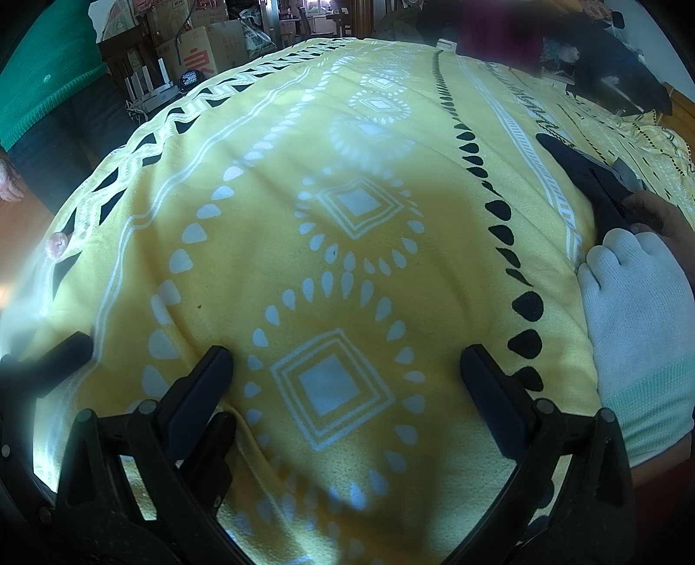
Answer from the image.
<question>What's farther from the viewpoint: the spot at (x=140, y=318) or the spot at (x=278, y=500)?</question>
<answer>the spot at (x=140, y=318)</answer>
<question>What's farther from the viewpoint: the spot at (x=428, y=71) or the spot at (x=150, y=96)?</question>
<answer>the spot at (x=150, y=96)</answer>
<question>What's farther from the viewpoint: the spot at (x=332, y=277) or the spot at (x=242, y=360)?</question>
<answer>the spot at (x=332, y=277)</answer>
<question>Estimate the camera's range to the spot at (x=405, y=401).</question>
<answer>11.7 cm</answer>
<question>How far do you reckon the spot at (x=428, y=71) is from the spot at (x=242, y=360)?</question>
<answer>60.7 cm</answer>
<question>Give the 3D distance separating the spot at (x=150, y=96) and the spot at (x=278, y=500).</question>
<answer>139.8 cm</answer>
